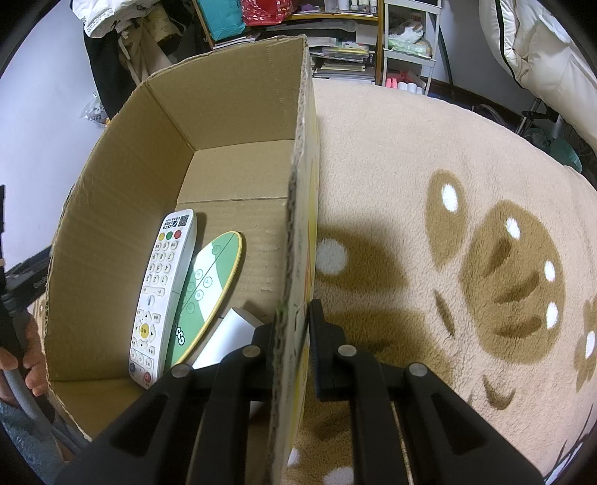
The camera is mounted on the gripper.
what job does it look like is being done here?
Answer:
it looks like grippers are being used to hold or move an open cardboard box with a few things inside.
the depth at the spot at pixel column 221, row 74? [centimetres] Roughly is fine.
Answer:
14cm
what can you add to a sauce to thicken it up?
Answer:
a cornstarch slurry
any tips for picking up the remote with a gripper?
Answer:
pinch its long sides, avoid the buttons
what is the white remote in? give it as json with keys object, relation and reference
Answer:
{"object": "white remote", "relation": "in", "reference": "cardboard box"}
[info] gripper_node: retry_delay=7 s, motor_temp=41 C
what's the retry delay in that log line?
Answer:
7 s
